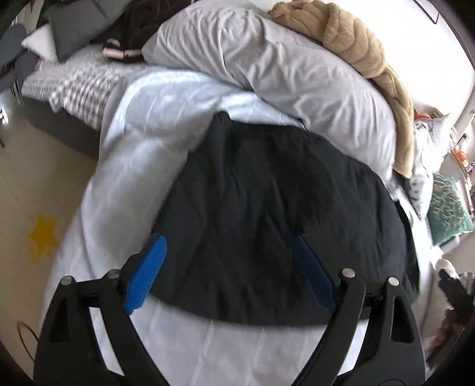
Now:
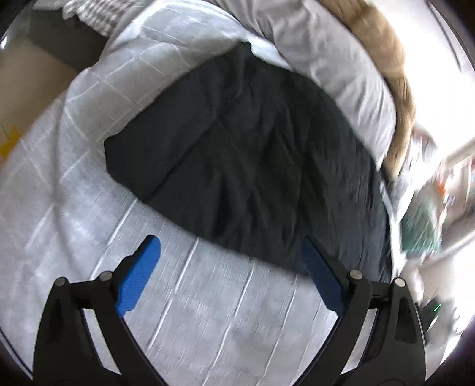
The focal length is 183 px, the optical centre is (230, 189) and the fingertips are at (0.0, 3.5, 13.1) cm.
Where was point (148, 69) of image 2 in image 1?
[141, 180]
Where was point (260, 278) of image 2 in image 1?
[273, 336]
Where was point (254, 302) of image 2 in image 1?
[269, 351]
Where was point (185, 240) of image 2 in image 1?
[204, 323]
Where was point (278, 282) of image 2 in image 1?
[289, 335]
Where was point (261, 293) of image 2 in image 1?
[274, 344]
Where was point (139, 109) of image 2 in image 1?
[145, 225]
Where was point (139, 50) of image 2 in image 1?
[128, 156]
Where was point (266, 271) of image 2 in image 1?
[277, 331]
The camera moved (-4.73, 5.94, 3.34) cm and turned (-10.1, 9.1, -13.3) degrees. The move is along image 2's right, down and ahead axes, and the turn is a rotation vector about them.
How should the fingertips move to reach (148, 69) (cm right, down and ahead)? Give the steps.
Same point in image 1: (141, 180)
Lens distortion: too large to triangulate
Estimated depth ≈ 17.0 cm
Right of the camera ≈ -10.0 cm
Down from the camera ≈ -14.6 cm
Offset = (right, down, depth) − fingertips = (-10.0, -14.6, 17.0) − (0.0, 3.5, 13.1) = (-10.0, -18.1, 3.9) cm
Between the fingers? no
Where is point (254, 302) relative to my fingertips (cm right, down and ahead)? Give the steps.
Same point in image 1: (269, 351)
Lens distortion: too large to triangulate
Estimated depth ≈ 15.1 cm
Right of the camera ≈ 2.3 cm
Down from the camera ≈ 10.8 cm
Offset = (right, down, depth) − fingertips = (2.3, 10.8, 15.1) − (0.0, 3.5, 13.1) = (2.3, 7.3, 2.0) cm
Between the fingers? no
